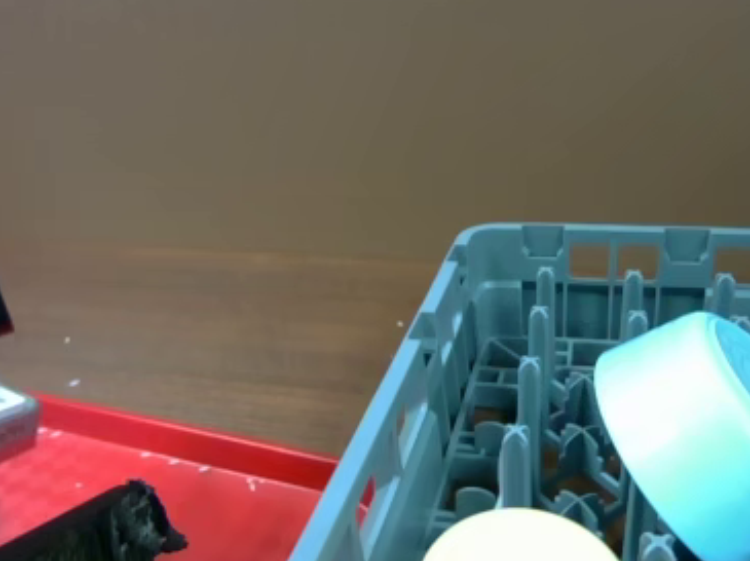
Query: How far off are the gripper fingertips from the grey rack at (481,436)?
Result: About 11.2 inches.
